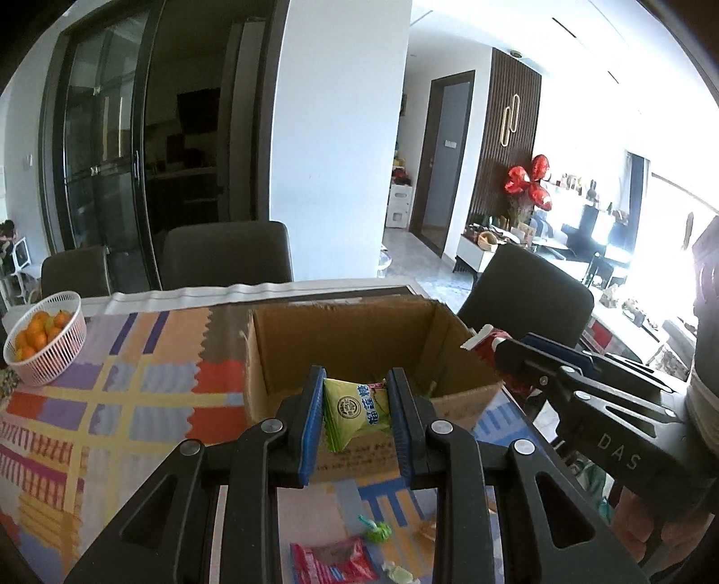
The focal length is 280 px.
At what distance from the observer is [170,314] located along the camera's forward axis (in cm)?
48.8

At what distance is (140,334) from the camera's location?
42.4 cm

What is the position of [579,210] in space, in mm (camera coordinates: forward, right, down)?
(2527, 2870, -1217)

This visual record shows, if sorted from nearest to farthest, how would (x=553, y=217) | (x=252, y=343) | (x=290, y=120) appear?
(x=252, y=343)
(x=290, y=120)
(x=553, y=217)

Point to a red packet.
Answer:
[333,562]

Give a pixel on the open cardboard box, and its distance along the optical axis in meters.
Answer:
[342,333], 0.329 meters

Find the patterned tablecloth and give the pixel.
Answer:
(113, 404)

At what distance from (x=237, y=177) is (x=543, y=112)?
2.842m

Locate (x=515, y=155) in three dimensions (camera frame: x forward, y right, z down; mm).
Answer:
(2018, 1510, -1422)

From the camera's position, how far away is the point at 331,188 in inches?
49.35

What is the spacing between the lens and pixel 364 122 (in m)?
1.100

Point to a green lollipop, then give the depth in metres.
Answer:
[375,530], 0.202 metres

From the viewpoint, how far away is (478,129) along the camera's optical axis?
1.950 meters

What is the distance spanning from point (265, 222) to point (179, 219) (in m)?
2.857

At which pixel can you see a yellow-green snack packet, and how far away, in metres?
(355, 411), 0.104 metres

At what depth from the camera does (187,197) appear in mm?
2614

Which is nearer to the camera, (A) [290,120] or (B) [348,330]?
(B) [348,330]

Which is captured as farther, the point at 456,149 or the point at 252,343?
the point at 456,149

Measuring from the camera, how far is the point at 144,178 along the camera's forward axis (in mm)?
1042

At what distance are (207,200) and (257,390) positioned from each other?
321.3cm

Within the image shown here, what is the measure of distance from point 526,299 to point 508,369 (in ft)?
2.223

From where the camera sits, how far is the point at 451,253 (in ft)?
8.680
